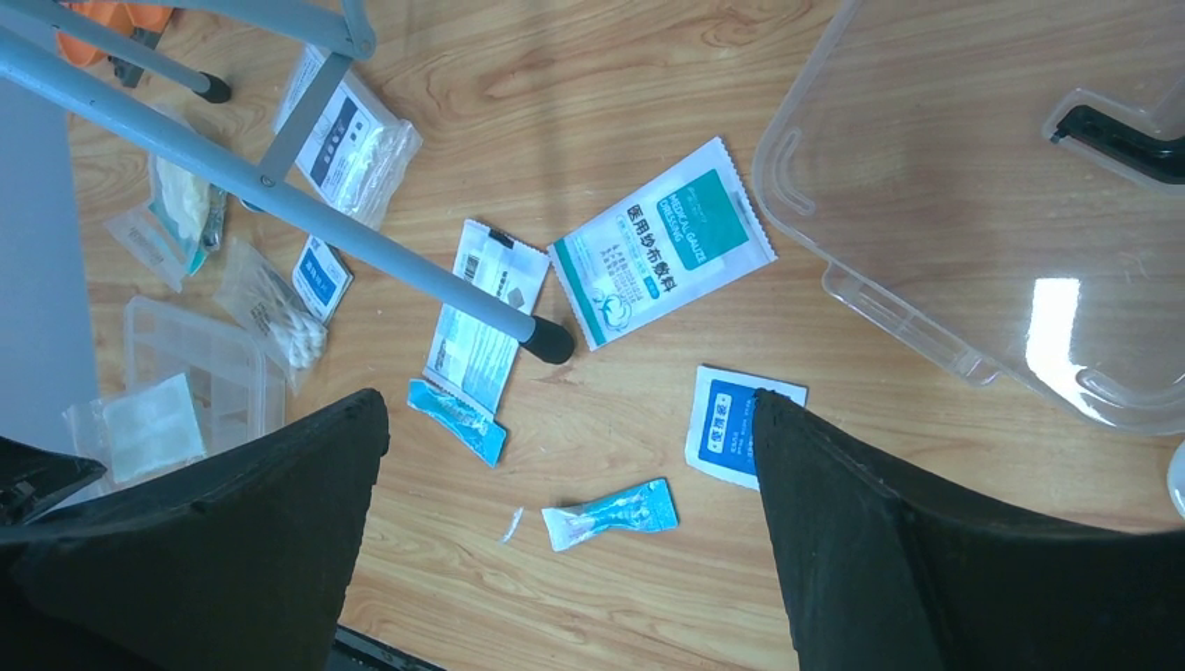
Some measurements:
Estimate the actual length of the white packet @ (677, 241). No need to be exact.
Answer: Around 10 centimetres long.
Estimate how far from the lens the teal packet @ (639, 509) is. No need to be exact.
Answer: Depth: 30 centimetres.
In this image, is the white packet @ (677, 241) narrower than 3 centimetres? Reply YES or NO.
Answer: NO
